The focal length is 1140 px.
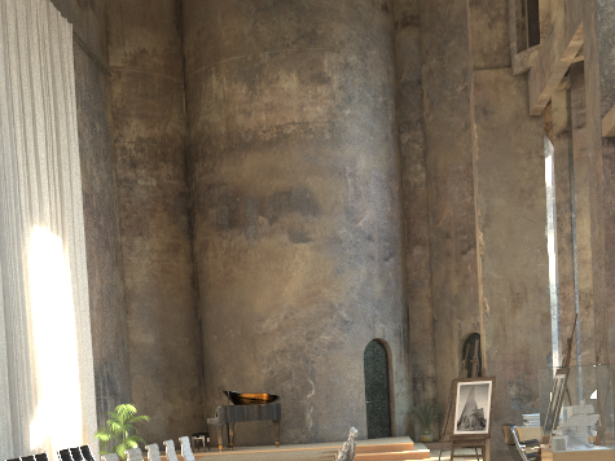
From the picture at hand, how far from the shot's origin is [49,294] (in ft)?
62.8

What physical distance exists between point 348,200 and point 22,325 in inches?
404

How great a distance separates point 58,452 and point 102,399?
6808 mm

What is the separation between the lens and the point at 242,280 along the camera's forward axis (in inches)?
1025

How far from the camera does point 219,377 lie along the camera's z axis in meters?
26.3

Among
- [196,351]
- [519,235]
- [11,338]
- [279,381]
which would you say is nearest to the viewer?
[11,338]

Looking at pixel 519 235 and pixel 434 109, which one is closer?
pixel 519 235

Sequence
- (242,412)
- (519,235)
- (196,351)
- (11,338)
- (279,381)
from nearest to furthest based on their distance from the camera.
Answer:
(11,338), (519,235), (242,412), (279,381), (196,351)

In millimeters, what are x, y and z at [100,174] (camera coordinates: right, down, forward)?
(-4396, -1160, 24821)

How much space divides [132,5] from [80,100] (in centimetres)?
436

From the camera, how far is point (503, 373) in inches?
738

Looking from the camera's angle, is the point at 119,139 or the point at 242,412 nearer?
the point at 242,412

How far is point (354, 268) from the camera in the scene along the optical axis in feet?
85.2

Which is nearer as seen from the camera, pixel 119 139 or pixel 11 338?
pixel 11 338

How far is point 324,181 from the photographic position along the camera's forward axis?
1025 inches

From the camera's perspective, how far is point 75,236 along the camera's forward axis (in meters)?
21.6

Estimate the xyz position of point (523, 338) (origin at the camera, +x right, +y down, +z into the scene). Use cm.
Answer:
(354, 176, 1881)

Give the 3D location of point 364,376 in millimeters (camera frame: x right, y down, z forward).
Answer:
(1307, 3272, 25902)

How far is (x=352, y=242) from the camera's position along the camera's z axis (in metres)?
26.1

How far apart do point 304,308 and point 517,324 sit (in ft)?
24.8

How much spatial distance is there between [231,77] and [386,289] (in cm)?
586

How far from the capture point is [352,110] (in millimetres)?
26544

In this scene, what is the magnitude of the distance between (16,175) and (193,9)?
10.6m
